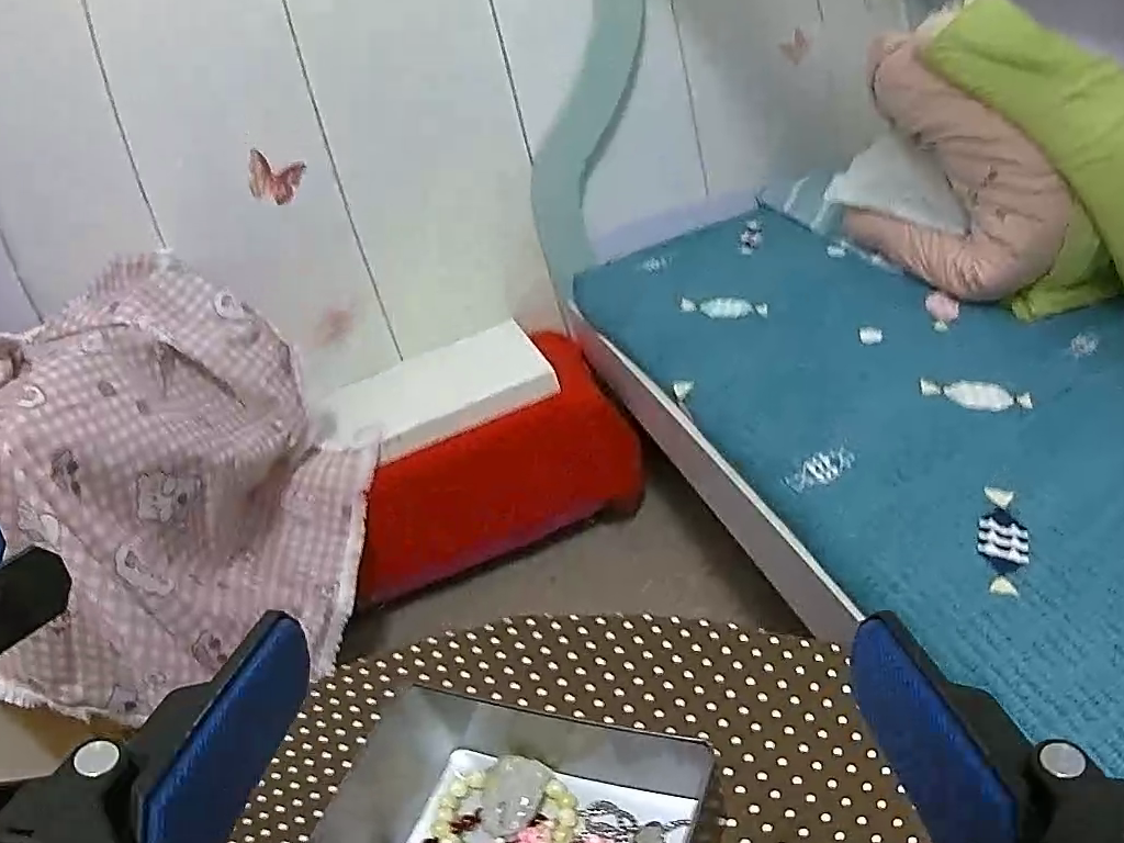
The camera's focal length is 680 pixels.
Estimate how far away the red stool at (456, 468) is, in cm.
129.3
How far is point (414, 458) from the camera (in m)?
1.23
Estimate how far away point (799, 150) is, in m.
1.53
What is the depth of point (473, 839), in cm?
27.3
